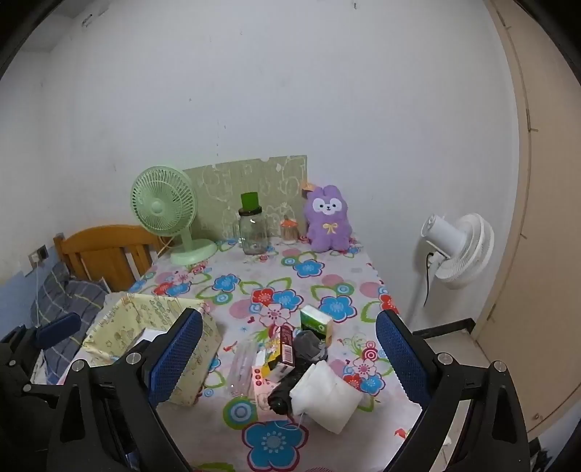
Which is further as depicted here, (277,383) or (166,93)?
(166,93)

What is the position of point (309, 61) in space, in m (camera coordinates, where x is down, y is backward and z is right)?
(-0.615, -0.541, 0.070)

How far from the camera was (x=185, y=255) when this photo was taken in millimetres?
680

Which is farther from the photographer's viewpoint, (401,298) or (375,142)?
(401,298)

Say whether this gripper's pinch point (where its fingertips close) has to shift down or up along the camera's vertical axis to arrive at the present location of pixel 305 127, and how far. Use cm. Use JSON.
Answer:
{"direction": "up", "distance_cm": 42.9}

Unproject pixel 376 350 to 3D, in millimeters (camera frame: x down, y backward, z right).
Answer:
(170, -327, 147)

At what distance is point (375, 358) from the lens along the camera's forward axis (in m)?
0.312

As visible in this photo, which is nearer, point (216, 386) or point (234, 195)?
point (216, 386)

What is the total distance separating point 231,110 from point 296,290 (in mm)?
603

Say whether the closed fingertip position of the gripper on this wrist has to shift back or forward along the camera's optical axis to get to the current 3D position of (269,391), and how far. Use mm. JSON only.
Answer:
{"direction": "forward", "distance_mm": 135}

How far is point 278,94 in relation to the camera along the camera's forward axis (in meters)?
0.601

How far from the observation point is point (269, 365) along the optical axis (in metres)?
0.271

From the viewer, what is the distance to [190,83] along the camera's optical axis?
1.859 ft

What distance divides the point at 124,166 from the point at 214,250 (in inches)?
21.48

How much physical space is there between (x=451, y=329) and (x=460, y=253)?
81.0 cm

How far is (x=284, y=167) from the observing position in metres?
0.710

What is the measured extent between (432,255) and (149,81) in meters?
1.233

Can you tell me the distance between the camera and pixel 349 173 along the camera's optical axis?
27.97 inches

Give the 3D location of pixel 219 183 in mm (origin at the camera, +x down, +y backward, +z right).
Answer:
(-228, -735, -243)

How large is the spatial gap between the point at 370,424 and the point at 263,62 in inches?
36.57

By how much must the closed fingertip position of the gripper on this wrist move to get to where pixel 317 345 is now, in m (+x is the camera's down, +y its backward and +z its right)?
(0.106, -0.177, 0.041)

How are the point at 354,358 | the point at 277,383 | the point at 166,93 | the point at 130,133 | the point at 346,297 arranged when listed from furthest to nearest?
the point at 130,133
the point at 166,93
the point at 346,297
the point at 354,358
the point at 277,383

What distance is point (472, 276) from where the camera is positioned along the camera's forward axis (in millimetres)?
520

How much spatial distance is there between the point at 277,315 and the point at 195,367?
200 mm

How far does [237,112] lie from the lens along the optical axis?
2.053ft

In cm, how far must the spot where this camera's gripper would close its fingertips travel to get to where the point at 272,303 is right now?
35.3

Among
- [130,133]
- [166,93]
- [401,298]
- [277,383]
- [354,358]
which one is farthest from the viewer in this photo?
[401,298]
